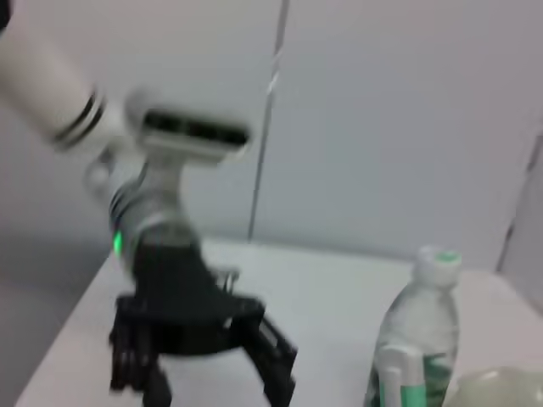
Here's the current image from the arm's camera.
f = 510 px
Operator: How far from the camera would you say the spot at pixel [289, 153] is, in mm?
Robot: 785 millimetres
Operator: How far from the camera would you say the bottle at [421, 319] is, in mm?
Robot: 374 millimetres
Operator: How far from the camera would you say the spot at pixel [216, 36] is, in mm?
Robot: 728 millimetres
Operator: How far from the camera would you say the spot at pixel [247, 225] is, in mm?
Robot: 822 millimetres
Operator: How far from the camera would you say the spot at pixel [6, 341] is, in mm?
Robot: 855 millimetres
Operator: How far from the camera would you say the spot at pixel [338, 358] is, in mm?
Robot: 548 millimetres
